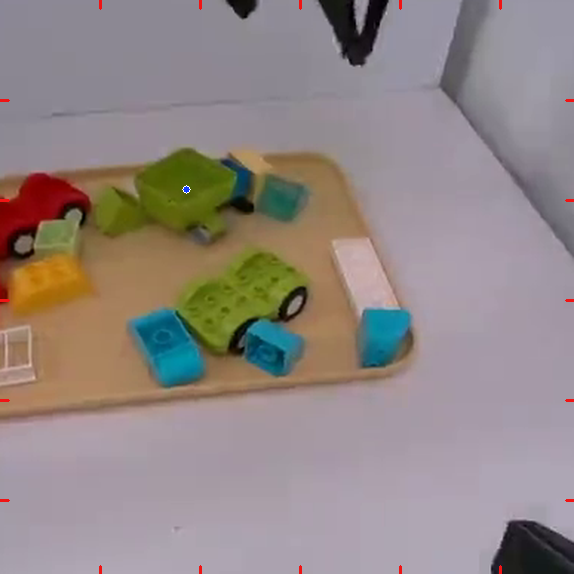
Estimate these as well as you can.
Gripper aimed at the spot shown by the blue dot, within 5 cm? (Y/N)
Y

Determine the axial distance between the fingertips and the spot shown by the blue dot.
41.1 cm

